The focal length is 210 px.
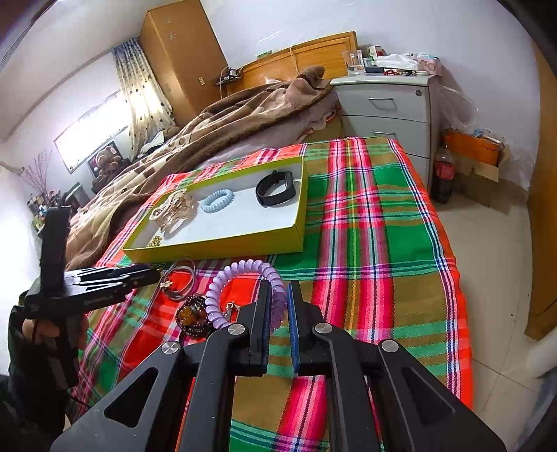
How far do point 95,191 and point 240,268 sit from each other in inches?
98.32

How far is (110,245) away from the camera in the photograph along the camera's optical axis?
0.382m

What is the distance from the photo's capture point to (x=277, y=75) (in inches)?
50.80

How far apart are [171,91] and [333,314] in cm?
260.3

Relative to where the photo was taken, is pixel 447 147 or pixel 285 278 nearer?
pixel 285 278

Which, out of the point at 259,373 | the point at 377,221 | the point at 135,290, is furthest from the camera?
the point at 135,290

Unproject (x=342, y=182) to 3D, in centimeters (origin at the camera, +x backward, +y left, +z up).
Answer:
(-26.5, -8.4, 6.6)

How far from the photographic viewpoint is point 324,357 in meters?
0.067

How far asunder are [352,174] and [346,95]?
66.6cm

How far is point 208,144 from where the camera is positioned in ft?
2.162

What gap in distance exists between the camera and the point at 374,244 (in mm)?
182

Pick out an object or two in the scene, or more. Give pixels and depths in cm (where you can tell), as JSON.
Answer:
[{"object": "purple coil hair tie", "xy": [244, 275]}, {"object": "plaid tabletop", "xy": [366, 216], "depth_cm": 20.9}]

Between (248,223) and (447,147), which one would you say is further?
(447,147)

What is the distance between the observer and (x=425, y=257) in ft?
0.496

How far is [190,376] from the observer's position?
6.3 centimetres

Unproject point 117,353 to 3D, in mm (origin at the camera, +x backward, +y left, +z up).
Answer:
(-169, 187, -142)

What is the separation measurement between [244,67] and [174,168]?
1513 mm

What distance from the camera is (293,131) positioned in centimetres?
72.2
